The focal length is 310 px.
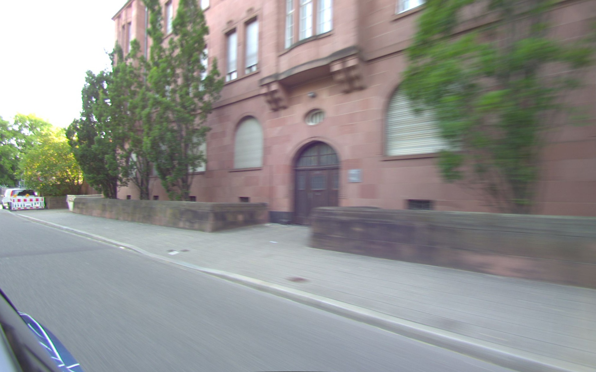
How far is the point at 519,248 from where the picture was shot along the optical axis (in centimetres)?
501

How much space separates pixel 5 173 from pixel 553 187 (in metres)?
80.7

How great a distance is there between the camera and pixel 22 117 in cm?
6105

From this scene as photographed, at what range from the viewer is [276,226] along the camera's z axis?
12.1m

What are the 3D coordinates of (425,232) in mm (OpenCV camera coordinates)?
(2561, 903, 6017)

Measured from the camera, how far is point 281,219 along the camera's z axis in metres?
12.5

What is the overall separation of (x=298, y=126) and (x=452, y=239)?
7796 mm

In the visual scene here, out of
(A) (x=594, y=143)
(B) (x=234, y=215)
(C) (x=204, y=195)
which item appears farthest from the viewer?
(C) (x=204, y=195)

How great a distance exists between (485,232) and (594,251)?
1.36m

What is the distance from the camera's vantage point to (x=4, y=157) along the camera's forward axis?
185ft

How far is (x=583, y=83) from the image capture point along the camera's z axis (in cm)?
491

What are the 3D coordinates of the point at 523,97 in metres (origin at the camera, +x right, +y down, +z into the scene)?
(3.42, -1.27, 4.60)

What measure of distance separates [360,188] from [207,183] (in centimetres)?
898

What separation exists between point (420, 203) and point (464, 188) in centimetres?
135

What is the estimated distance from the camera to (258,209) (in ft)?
41.2

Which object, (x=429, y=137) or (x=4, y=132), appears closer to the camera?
(x=429, y=137)

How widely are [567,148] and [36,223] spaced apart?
23.6 m

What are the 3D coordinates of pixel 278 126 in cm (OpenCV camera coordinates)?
(-61, -240, 1304)

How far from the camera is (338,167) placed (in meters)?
11.3

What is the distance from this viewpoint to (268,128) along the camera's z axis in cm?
1337

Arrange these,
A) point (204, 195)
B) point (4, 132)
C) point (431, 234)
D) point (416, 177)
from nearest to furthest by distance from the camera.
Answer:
point (431, 234) → point (416, 177) → point (204, 195) → point (4, 132)
